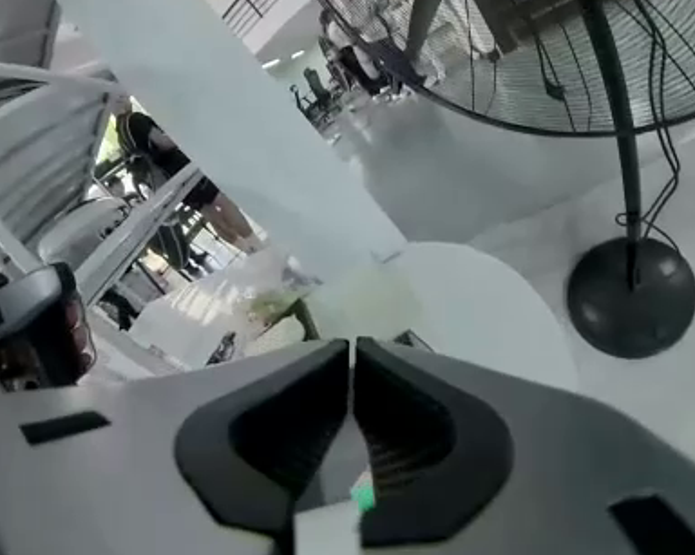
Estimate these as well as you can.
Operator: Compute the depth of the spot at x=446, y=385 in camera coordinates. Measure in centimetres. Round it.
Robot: 8
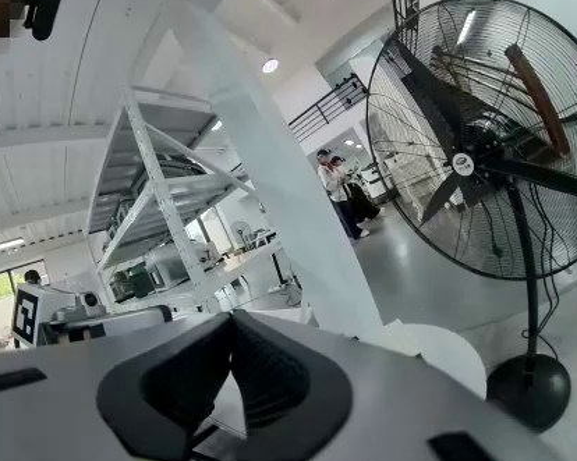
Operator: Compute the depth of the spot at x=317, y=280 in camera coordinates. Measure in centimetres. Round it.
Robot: 96
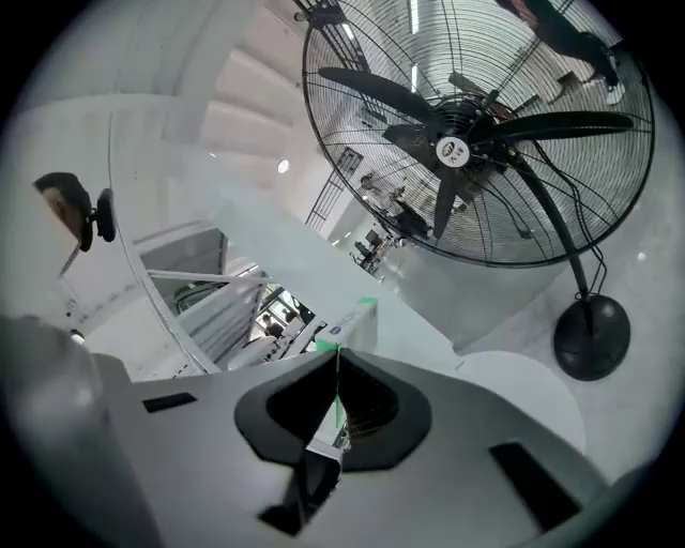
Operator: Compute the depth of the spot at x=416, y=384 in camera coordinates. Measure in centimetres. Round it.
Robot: 6
